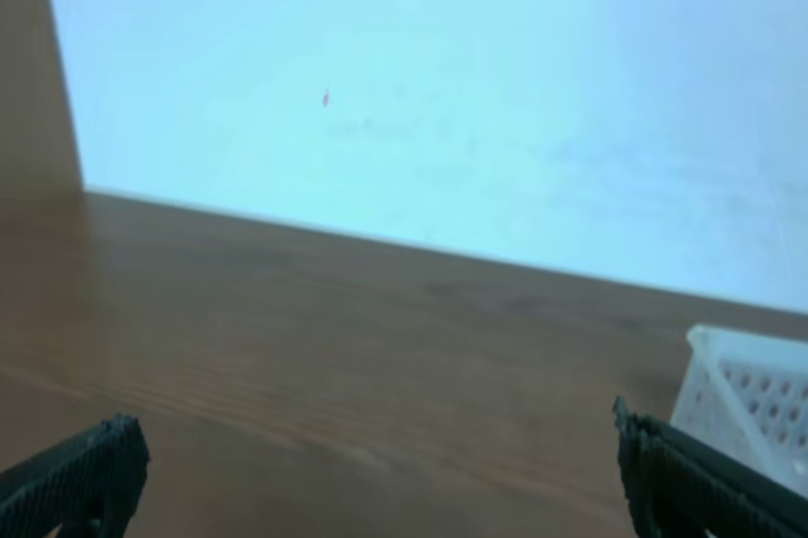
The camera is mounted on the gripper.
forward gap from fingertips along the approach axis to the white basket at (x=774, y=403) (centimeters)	20.7
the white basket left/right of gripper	right
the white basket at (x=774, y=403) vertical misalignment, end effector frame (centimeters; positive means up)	-17.3
